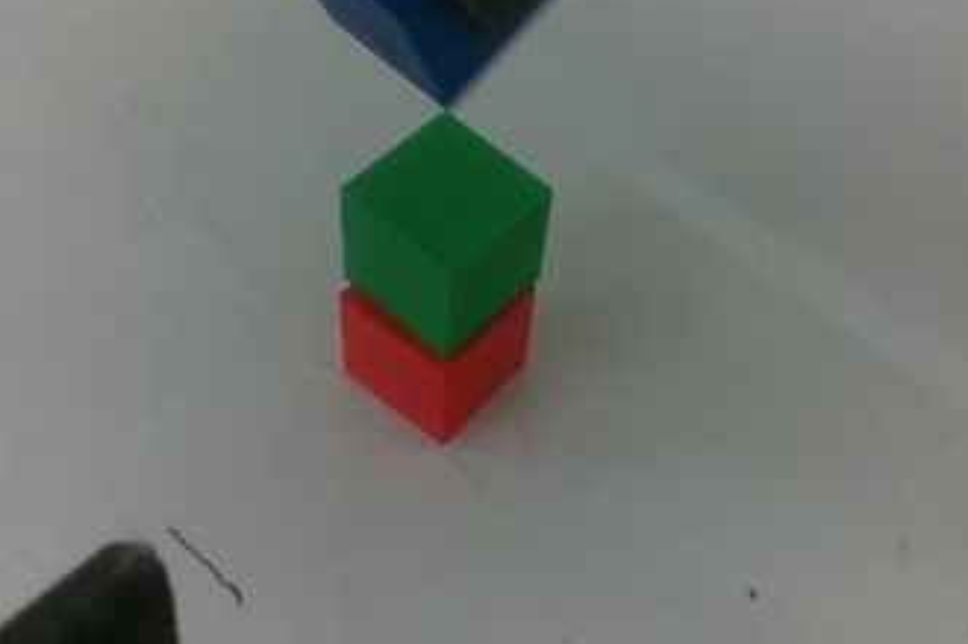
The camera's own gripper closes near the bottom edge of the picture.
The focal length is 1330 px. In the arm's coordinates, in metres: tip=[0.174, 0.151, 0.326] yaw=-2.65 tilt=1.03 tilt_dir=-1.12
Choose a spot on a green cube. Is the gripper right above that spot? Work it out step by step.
Green cube: at (445, 207)
Where the gripper would land: below the picture
Error right in the picture ≈ -0.014 m
Error up in the picture ≈ 0.232 m
Picture right, in the arm's axes = (cos(yaw), sin(yaw)) = (cos(-2.65), sin(-2.65)) = (-0.882, -0.472)
Picture up, in the arm's axes = (-sin(yaw), cos(yaw)) = (0.472, -0.882)
Move = error right × picture right + error up × picture up = -0.014 × (-0.882, -0.472) + 0.232 × (0.472, -0.882) = (0.122, -0.198) m
New position = tip + move = (0.174, 0.151) + (0.122, -0.198) = (0.296, -0.047) m
Distance to move = √(0.122² + (-0.198)²) = 0.233 m
Lined up (within 0.02 m)? 0.233 ≥ 0.02, so no
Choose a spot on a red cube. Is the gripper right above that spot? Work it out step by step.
Red cube: at (433, 386)
Where the gripper would land: below the picture
Error right in the picture ≈ -0.014 m
Error up in the picture ≈ 0.211 m
Picture right, in the arm's axes = (cos(yaw), sin(yaw)) = (cos(-2.65), sin(-2.65)) = (-0.882, -0.472)
Picture up, in the arm's axes = (-sin(yaw), cos(yaw)) = (0.472, -0.882)
Move = error right × picture right + error up × picture up = -0.014 × (-0.882, -0.472) + 0.211 × (0.472, -0.882) = (0.112, -0.179) m
New position = tip + move = (0.174, 0.151) + (0.112, -0.179) = (0.286, -0.028) m
Distance to move = √(0.112² + (-0.179)²) = 0.211 m
Lined up (within 0.02 m)? 0.211 ≥ 0.02, so no
